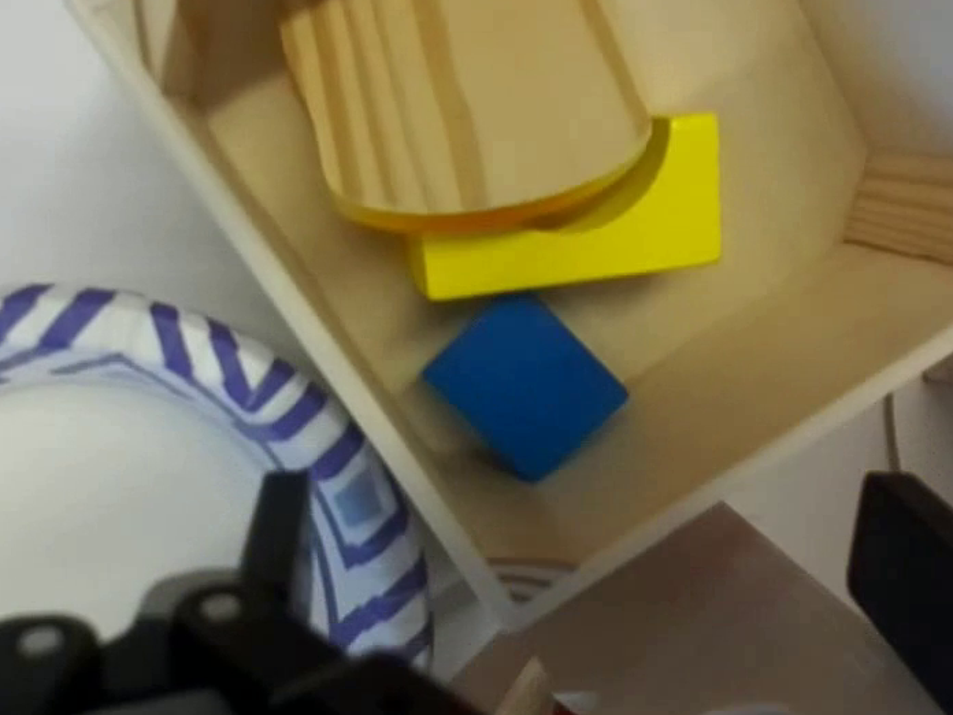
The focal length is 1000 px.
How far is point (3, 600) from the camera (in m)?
0.223
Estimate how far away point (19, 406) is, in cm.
21.5
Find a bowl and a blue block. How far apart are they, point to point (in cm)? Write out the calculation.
Bowl: pixel (55, 503), depth ≈ 22.1 cm
Blue block: pixel (526, 381), depth ≈ 20.6 cm
Gap in the image plane ≈ 10.5 cm
Depth gap = 22.1 − 20.6 = 1.5 cm
Straight-line distance = √(gap in the image plane² + depth gap²) = √(10.5² + 1.5²) = 10.6 cm
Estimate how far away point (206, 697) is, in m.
0.109
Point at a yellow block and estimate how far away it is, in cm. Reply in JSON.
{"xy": [603, 229], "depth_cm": 19.7}
